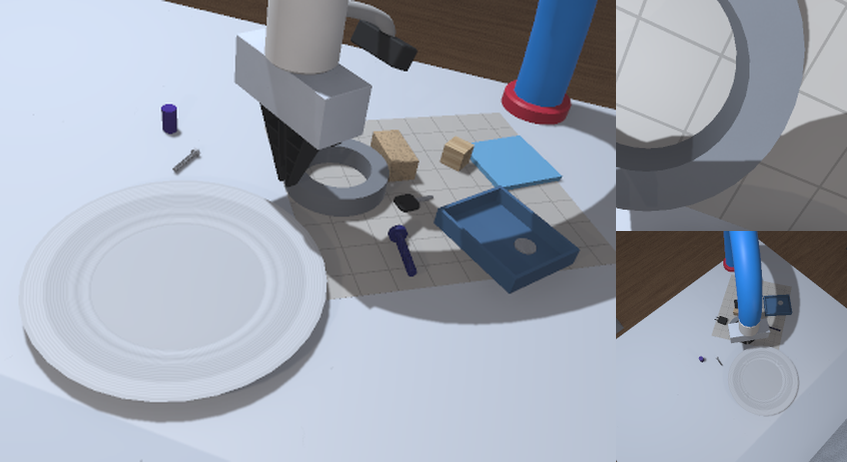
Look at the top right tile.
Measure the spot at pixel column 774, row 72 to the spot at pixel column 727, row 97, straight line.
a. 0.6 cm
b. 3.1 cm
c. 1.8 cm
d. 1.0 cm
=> b
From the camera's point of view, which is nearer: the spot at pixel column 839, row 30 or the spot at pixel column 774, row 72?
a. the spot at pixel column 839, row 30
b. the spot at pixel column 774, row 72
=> b
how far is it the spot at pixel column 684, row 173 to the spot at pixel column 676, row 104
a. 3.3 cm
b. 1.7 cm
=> a
